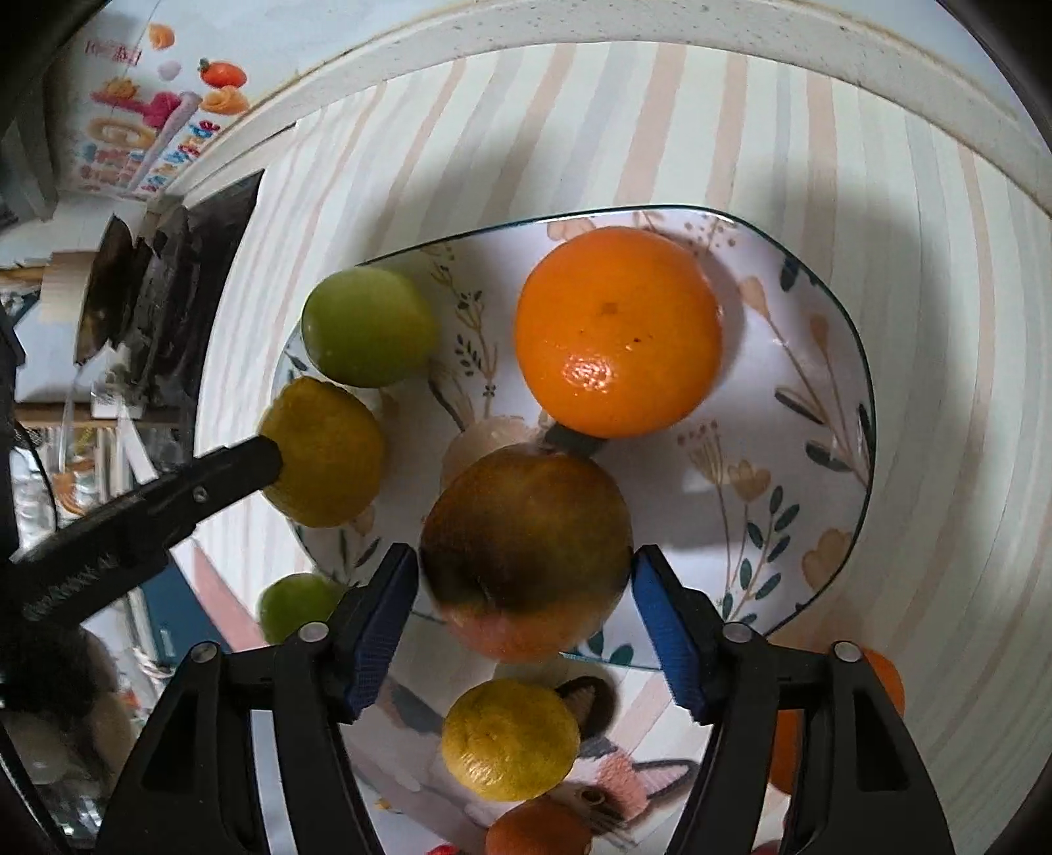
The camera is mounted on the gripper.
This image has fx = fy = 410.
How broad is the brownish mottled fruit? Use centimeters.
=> 5.7
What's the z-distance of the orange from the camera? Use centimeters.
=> 9.3
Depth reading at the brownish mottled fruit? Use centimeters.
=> 8.8
